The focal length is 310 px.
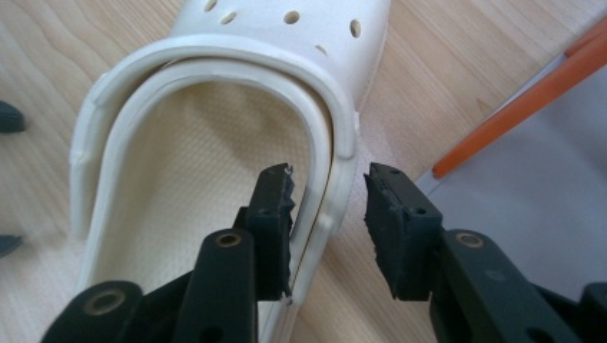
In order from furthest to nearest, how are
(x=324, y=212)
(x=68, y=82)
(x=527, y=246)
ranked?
1. (x=68, y=82)
2. (x=527, y=246)
3. (x=324, y=212)

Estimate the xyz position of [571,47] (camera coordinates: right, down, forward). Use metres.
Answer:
(0.159, -0.073, 0.182)

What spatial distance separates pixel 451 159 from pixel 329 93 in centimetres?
10.4

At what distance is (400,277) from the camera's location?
0.081 metres

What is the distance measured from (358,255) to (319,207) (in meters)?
0.084

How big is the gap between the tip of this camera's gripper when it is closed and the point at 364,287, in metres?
0.076

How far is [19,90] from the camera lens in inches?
7.37

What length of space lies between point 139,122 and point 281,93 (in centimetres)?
4.6

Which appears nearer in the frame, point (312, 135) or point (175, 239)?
point (312, 135)

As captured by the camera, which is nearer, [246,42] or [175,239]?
[246,42]

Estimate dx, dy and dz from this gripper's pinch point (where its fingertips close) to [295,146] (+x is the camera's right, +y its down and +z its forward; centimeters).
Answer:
(-1.3, -2.2, 5.3)

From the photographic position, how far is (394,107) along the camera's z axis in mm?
184

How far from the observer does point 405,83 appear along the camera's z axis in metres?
0.187

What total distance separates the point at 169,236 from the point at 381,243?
0.116 meters

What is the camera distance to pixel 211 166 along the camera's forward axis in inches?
6.47

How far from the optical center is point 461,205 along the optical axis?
164 mm

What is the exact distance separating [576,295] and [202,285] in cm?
19.0

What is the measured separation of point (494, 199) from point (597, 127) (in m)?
0.073

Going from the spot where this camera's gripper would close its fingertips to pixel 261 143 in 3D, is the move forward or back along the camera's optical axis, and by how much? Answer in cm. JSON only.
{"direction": "forward", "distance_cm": 5.3}

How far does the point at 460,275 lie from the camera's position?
0.207 feet

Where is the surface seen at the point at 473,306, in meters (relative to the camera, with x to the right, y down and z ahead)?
(0.032, 0.025, 0.057)

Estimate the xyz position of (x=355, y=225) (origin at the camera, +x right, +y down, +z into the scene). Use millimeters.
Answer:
(29, 29, 169)

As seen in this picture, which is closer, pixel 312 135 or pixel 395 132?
pixel 312 135

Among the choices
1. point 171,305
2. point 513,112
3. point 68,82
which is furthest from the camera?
point 68,82

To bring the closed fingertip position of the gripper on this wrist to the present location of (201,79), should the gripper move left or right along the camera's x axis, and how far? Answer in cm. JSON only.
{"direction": "left", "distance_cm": 3.6}

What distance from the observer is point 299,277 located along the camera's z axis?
95mm

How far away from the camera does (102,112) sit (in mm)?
90
